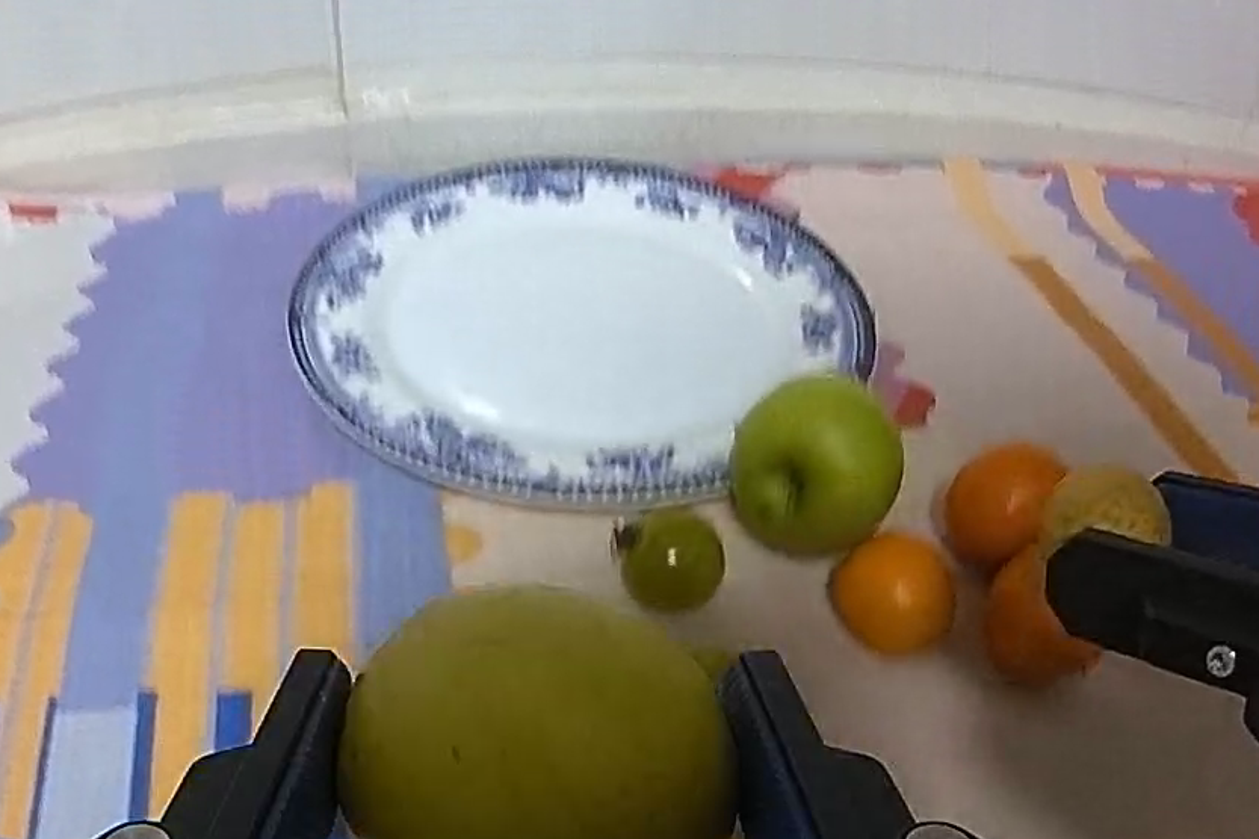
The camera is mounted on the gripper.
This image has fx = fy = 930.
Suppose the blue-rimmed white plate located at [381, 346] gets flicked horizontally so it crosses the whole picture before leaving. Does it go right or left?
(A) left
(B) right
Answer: B
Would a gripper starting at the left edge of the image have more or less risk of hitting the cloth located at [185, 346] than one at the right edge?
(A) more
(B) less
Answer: A
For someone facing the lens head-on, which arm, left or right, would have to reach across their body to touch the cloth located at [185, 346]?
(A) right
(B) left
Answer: B
